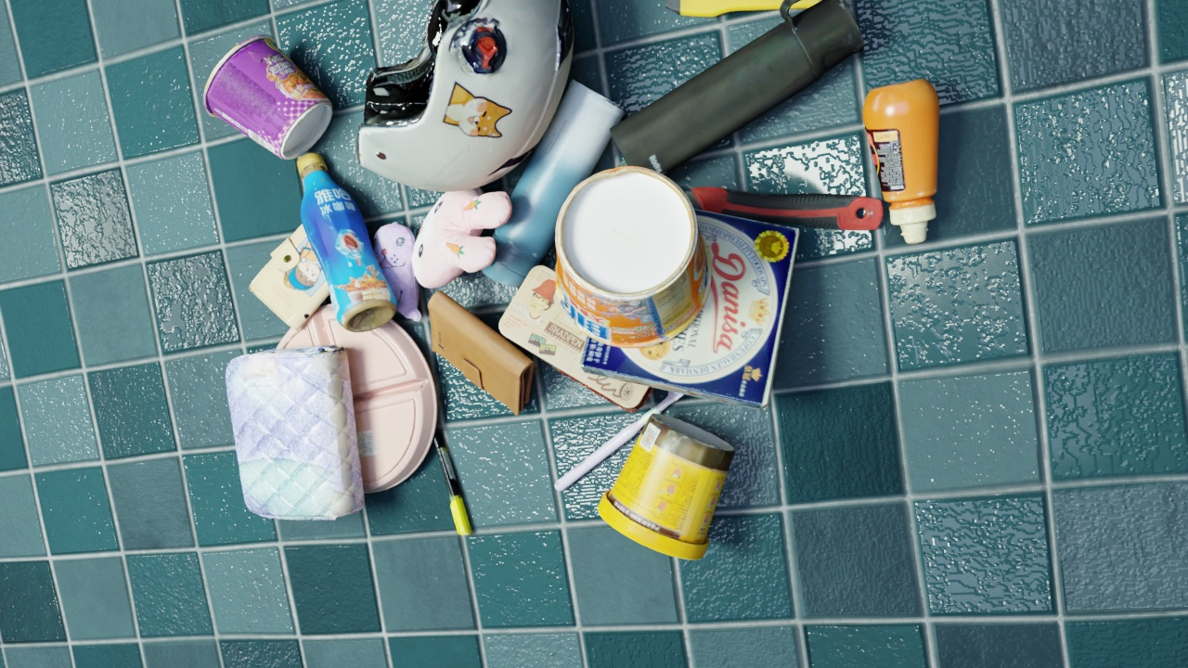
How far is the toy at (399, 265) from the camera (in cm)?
95.9
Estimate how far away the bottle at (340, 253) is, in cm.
94.1
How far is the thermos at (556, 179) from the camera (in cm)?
88.4
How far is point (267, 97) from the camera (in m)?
0.892
